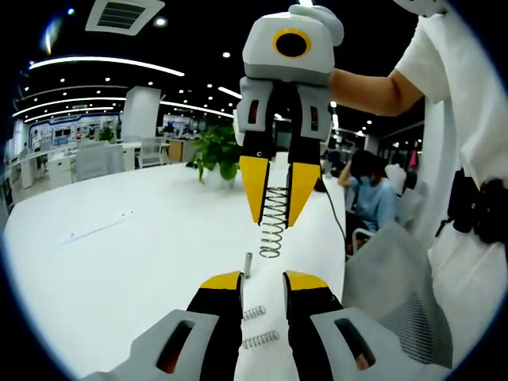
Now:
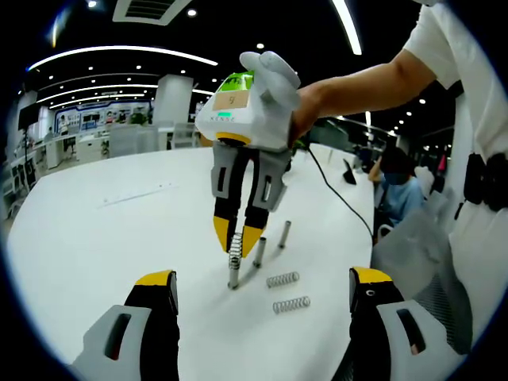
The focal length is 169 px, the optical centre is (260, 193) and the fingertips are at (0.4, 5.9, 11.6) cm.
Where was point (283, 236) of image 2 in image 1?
[246, 269]
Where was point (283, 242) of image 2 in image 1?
[247, 274]
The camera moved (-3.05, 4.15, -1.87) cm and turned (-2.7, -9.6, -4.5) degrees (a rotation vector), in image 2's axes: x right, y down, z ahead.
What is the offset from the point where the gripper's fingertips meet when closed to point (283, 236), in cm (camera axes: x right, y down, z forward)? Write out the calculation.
In image 1: (246, 269)
Lens distortion: too large to triangulate
Depth ≈ 31.7 cm
Right of the camera ≈ 4.5 cm
Down from the camera ≈ 8.4 cm
From the fingertips = (right, down, depth) - fingertips = (4.5, 8.4, 31.7) - (0.4, 5.9, 11.6) = (4.1, 2.5, 20.1) cm
Would the fingertips close on that exact spot? no
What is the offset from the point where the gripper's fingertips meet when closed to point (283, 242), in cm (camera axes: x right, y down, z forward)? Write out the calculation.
In image 1: (247, 274)
Lens distortion: too large to triangulate
Depth ≈ 32.2 cm
Right of the camera ≈ 4.6 cm
Down from the camera ≈ 9.7 cm
From the fingertips = (right, down, depth) - fingertips = (4.6, 9.7, 32.2) - (0.4, 5.9, 11.6) = (4.2, 3.8, 20.6) cm
Would the fingertips close on that exact spot? no
